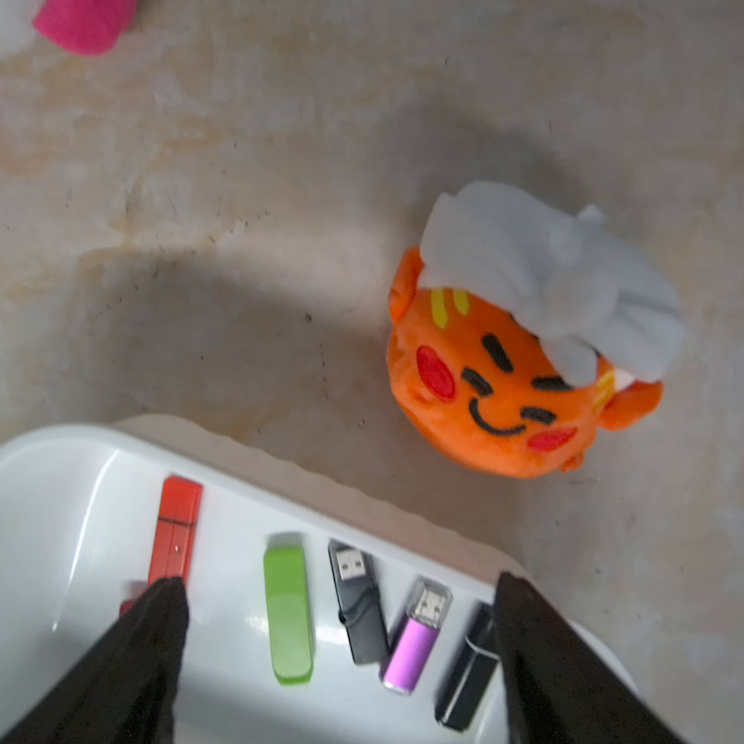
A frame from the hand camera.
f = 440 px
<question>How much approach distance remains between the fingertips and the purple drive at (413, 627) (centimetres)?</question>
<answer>6.7 cm</answer>
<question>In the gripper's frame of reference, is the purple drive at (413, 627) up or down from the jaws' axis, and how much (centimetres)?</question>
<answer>Down: 10.8 cm</answer>
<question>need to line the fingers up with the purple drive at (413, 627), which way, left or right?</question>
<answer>Right</answer>
